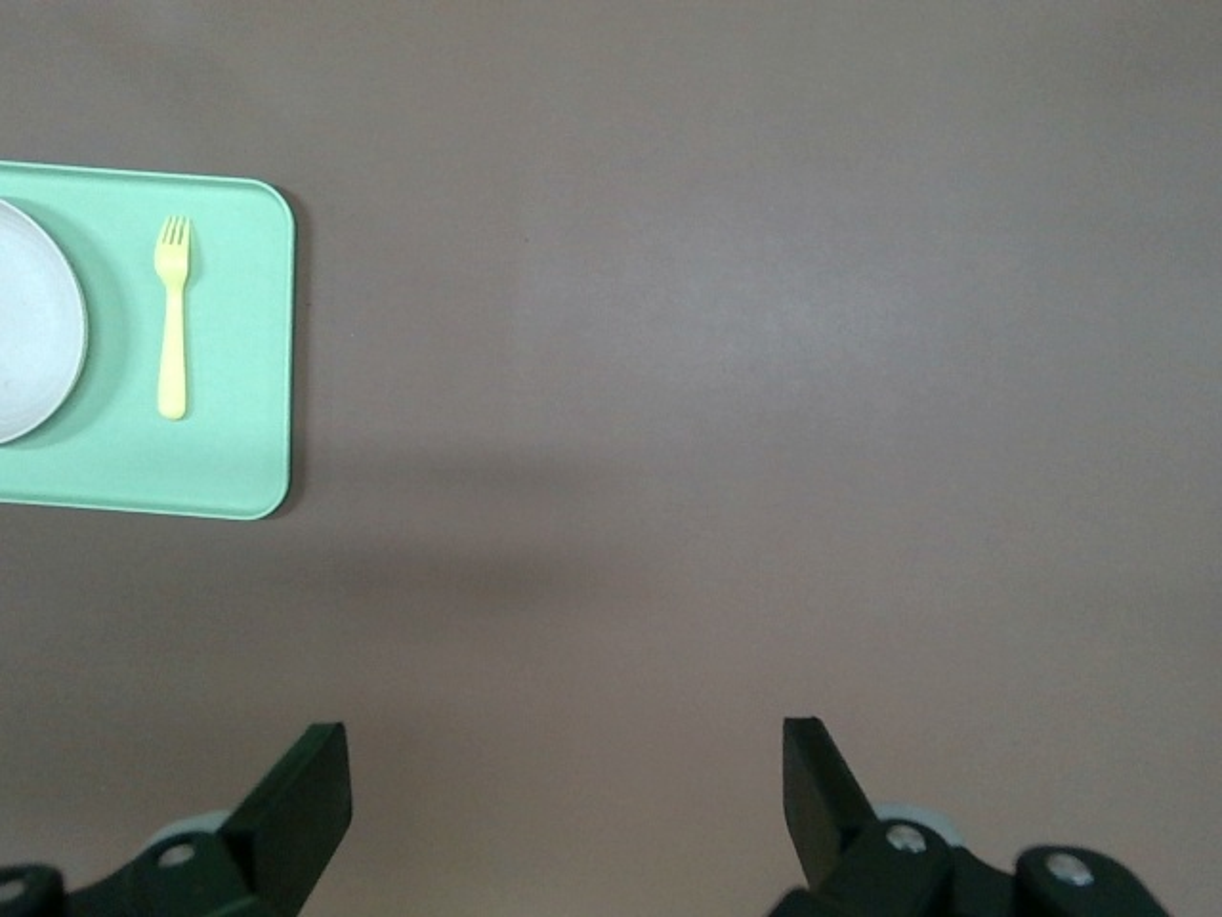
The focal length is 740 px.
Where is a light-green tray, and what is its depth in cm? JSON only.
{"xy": [107, 453], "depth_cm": 59.4}
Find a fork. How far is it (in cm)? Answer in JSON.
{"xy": [172, 256], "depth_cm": 57.2}
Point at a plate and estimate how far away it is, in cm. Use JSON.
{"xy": [44, 323], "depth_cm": 58.1}
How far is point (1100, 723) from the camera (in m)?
0.600
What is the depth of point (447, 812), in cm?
62.6
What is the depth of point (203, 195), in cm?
56.8
